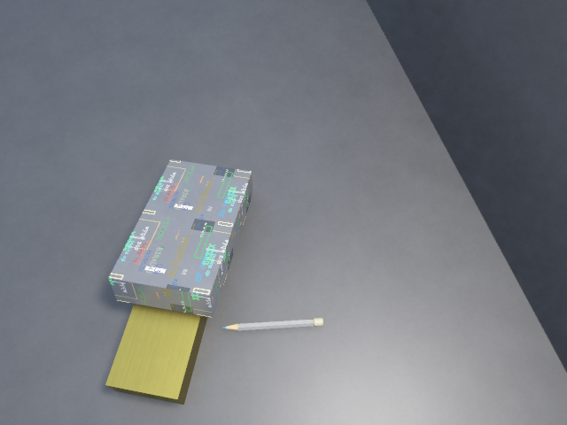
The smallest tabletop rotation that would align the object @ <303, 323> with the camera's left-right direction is 3 deg.
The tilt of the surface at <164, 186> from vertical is 77 deg.
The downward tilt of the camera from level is 60 deg.
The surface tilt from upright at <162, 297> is 13 deg.
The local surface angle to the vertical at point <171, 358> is 90 deg.
